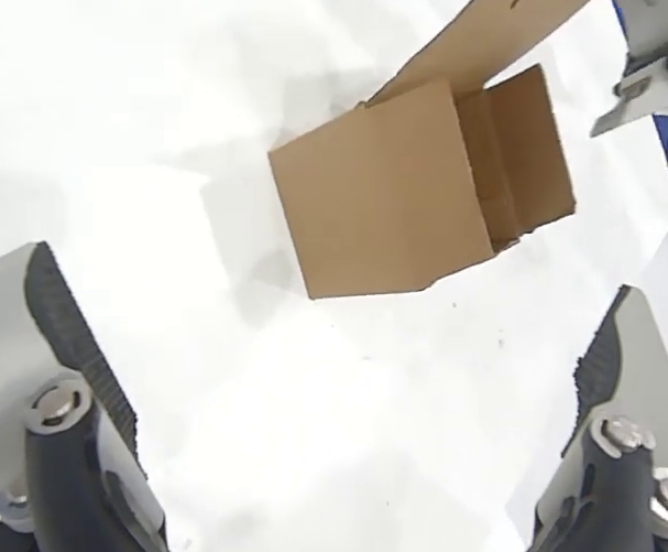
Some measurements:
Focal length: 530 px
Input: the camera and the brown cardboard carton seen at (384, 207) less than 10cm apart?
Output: Nope
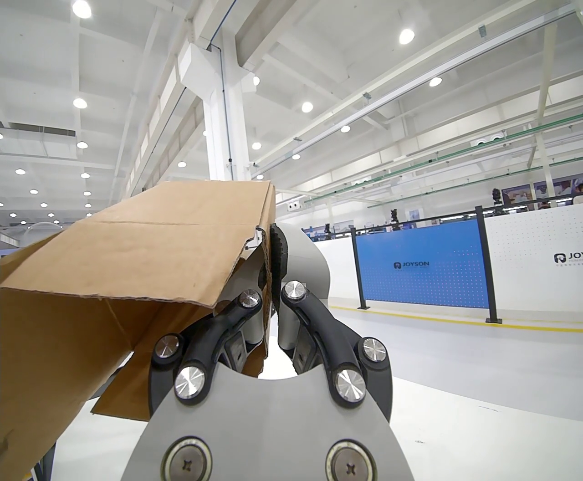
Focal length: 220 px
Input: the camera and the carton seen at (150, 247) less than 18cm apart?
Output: Yep
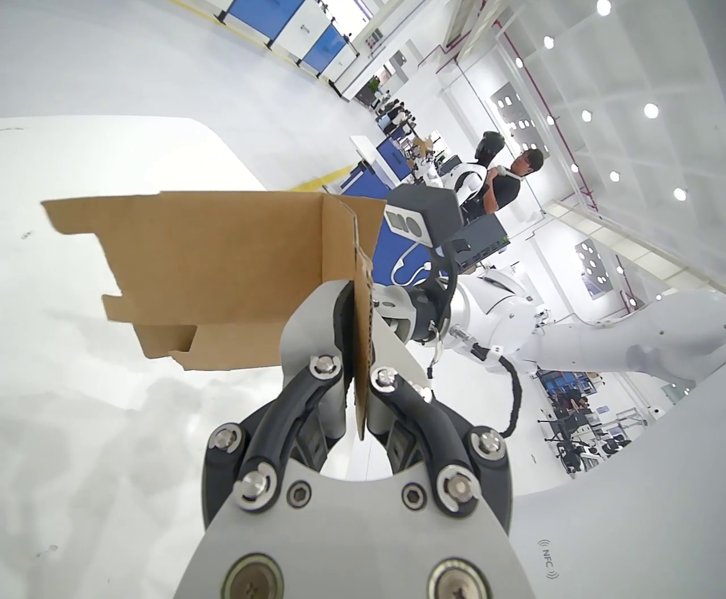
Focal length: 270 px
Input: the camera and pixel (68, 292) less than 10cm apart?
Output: Nope
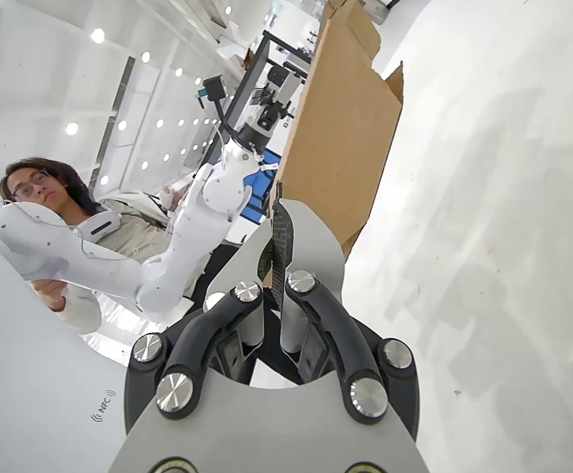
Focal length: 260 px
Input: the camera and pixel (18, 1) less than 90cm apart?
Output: Nope
